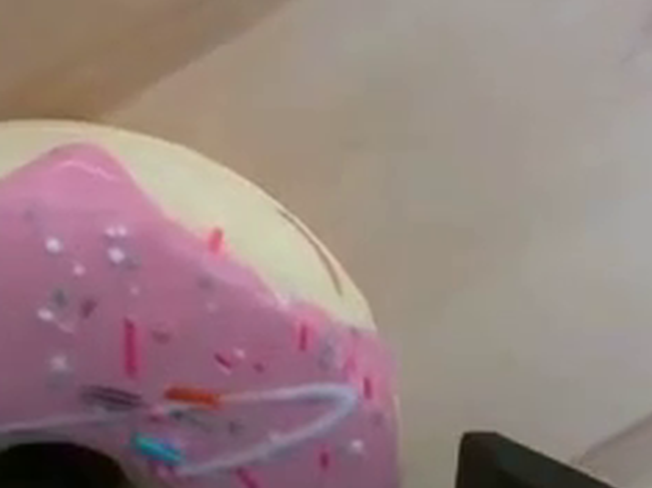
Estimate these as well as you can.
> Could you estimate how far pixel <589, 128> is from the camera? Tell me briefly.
Pixel <589, 128> lies at roughly 11.7cm from the camera.
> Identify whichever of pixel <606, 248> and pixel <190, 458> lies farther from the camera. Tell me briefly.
Of pixel <606, 248> and pixel <190, 458>, the more remote from the camera is pixel <606, 248>.
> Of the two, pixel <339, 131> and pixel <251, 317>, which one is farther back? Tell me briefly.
Between pixel <339, 131> and pixel <251, 317>, the more distant from the lens is pixel <339, 131>.
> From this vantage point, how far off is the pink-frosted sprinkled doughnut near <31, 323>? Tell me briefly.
Along the camera's viewing axis, the pink-frosted sprinkled doughnut near <31, 323> is 7.7cm out.
